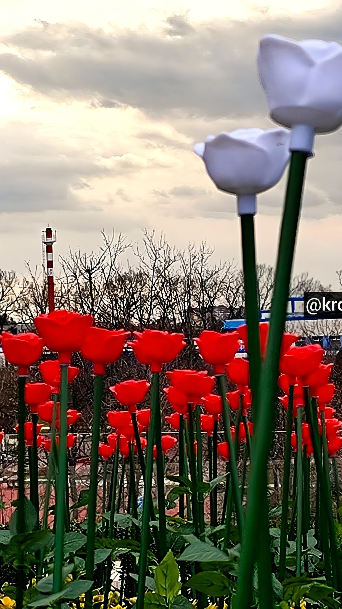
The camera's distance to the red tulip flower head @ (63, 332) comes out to 1.7 meters.
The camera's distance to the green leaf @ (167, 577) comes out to 1.7 meters.
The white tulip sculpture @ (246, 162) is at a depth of 1.1 meters.
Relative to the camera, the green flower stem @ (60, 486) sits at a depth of 1.6 meters.
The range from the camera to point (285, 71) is 1.1 meters.
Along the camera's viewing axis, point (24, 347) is 1.8 meters out.
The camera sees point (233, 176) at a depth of 1.1 meters.
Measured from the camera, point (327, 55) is 1.1 meters away.
